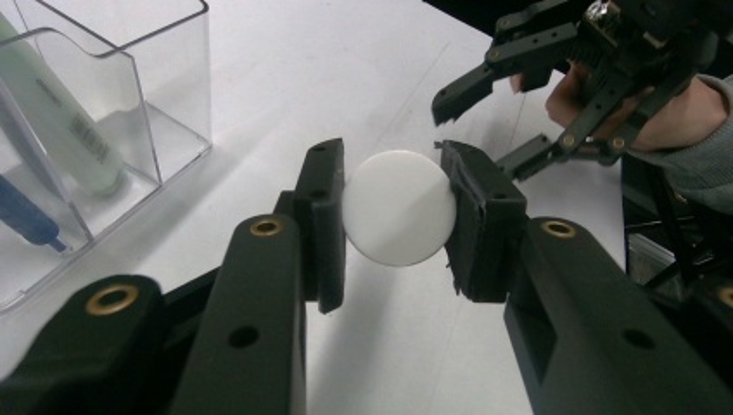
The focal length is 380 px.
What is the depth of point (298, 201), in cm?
8.4
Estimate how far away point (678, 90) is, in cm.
18.9
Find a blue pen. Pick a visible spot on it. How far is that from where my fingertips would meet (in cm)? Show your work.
Where the fingertips would meet: at (382, 191), depth ≈ 10.8 cm
Blue pen: at (21, 215), depth ≈ 14.0 cm
Forward = object depth − fingertip depth = 14.0 − 10.8 = 3.2 cm
Right of the fingertips ≈ -13.5 cm
Down from the fingertips ≈ 0.7 cm
Straight-line distance = √(forward² + right² + down²) = √(3.2² + (-13.5)² + 0.7²) = 13.9 cm
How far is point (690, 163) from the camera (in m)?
0.253
